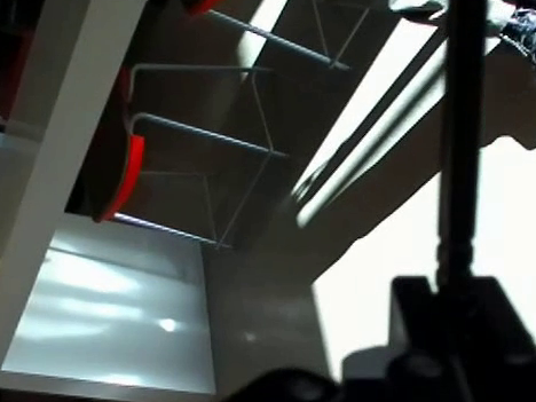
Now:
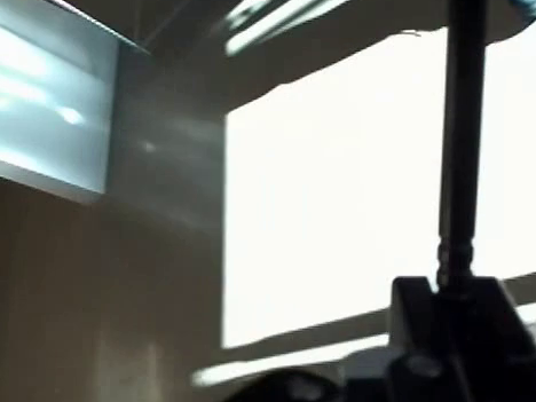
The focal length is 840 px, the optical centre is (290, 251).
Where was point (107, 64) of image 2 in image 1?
[193, 267]
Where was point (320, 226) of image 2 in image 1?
hidden
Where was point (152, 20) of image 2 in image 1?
[224, 215]
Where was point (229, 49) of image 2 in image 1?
[300, 221]
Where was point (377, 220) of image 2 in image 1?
hidden
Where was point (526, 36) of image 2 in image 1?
out of view
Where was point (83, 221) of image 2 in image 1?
out of view
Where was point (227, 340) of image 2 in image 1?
out of view
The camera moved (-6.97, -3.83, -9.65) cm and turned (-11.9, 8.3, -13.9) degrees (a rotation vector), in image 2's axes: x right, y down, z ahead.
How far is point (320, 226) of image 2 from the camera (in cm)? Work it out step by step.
Match in image 1: hidden, so can't triangulate
Depth ~ 220.0 cm
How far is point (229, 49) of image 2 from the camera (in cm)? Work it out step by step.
Match in image 1: (300, 221)
Lens distortion: small
With the camera's turn undone = (300, 221) rotated by (11.9, -8.3, 13.9) degrees = (206, 31)
Disparity in x = 206 - 229 = -23 px
Pixels from centre = 206 - 290 = -84 px
Depth = (focal length * move right - pixels from centre * move ahead) / disparity = (840 * (-6.97) - (-84) * (-9.65)) / (-23) = (-5854.8 - 810.6) / (-23) = -6665.4 / (-23) = 289.8 cm
